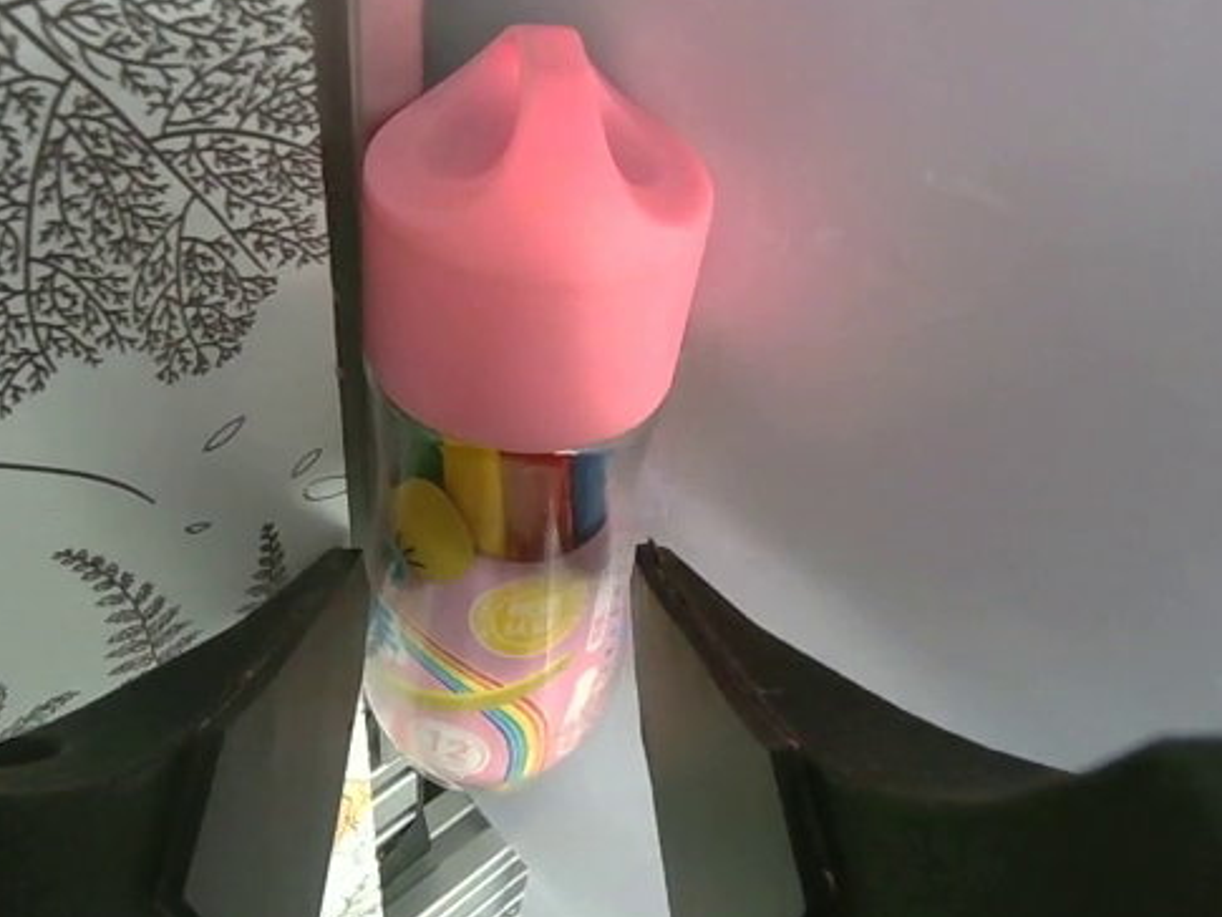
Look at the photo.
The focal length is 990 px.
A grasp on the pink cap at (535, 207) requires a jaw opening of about 3.8 cm.
